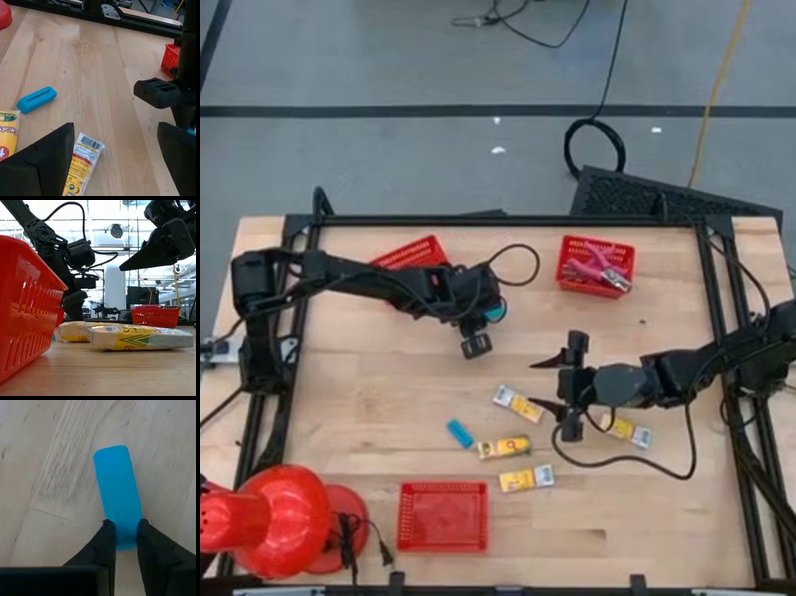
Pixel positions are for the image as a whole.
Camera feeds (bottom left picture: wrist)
<question>How far away is the light-blue block at (118, 492) from the hand's fingertips?
[1] 1.3 cm [2] 9.6 cm [3] 4.9 cm [4] 2.5 cm</question>
<answer>4</answer>
